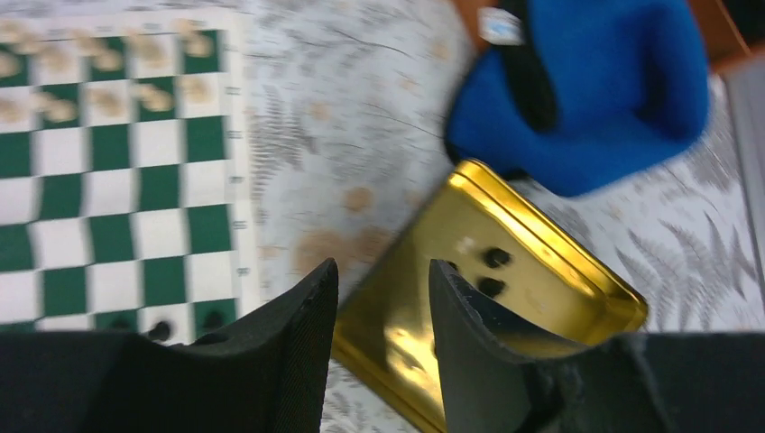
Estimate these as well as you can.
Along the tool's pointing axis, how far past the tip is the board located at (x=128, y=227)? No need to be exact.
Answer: 0.11 m.
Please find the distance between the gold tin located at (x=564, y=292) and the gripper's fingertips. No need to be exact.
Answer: 0.23 m.
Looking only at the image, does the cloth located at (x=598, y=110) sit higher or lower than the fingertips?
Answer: Higher.
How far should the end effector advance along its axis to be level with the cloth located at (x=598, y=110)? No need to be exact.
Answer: 0.13 m.
